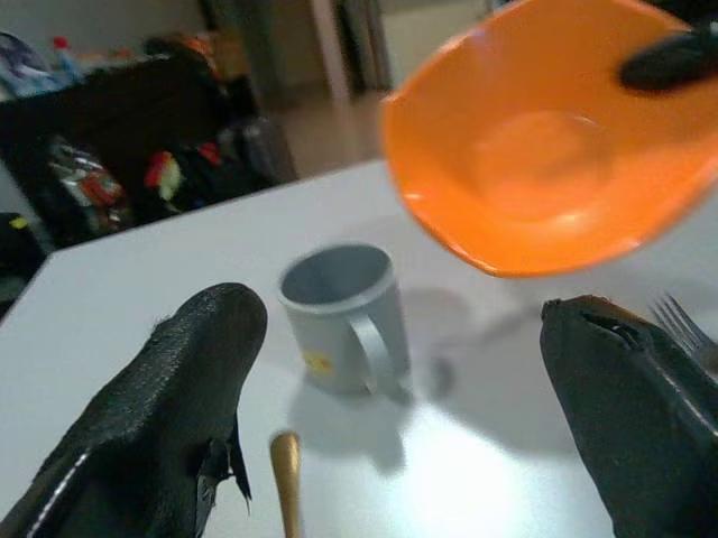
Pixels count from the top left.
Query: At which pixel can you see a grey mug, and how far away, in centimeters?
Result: (336, 314), 26.9cm
